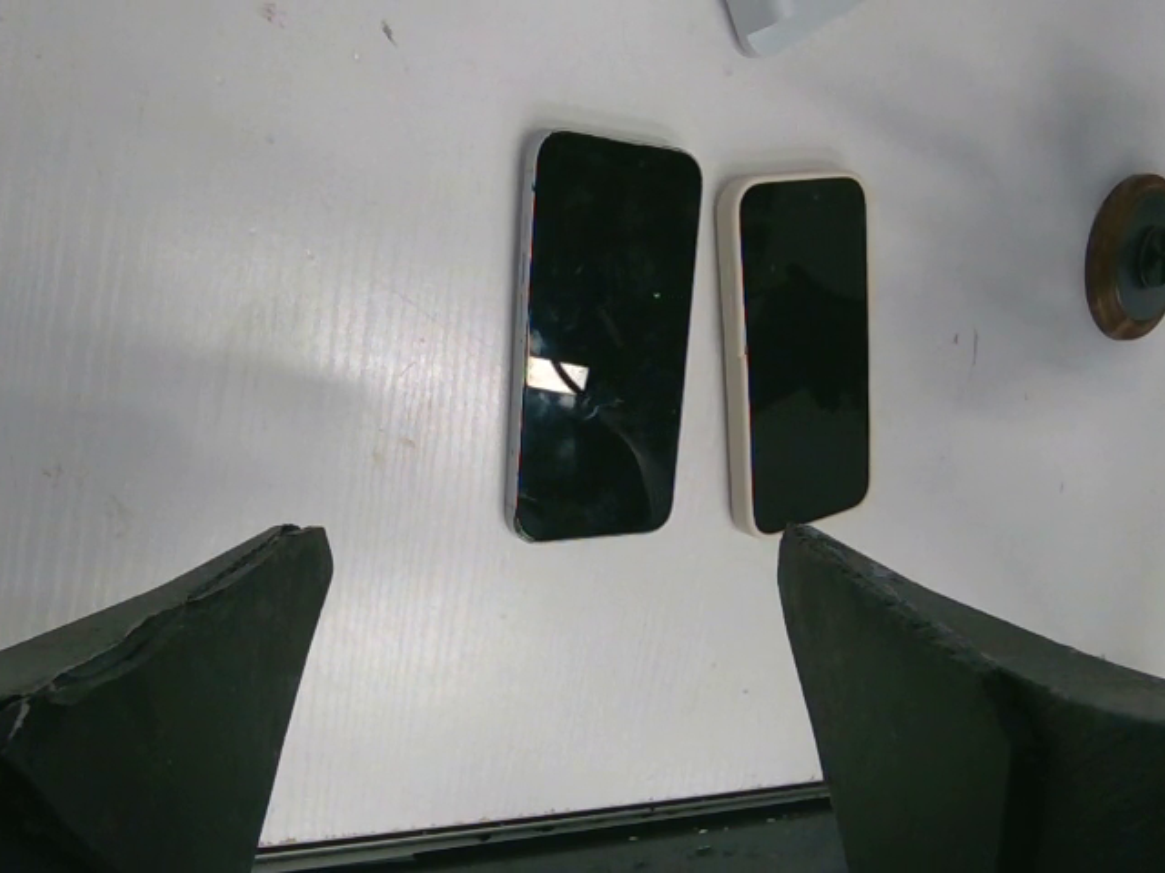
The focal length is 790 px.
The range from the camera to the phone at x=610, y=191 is 27.8 cm.
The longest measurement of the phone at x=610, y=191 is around 14.3 cm.
